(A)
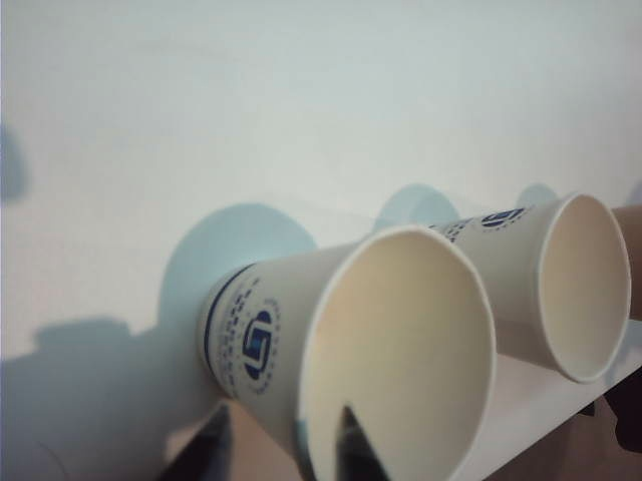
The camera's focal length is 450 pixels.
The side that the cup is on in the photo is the right.
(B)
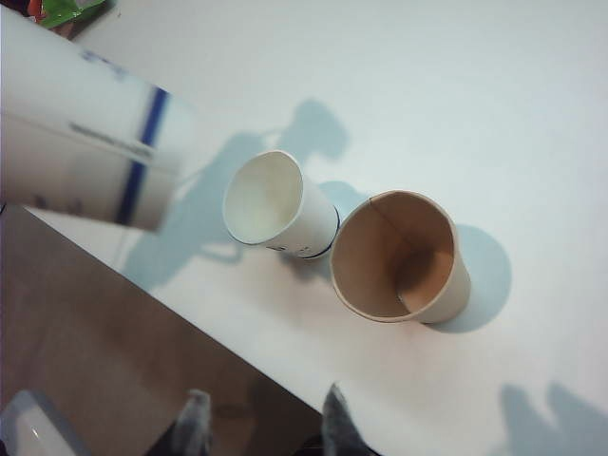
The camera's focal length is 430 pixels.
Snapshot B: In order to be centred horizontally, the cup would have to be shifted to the left.
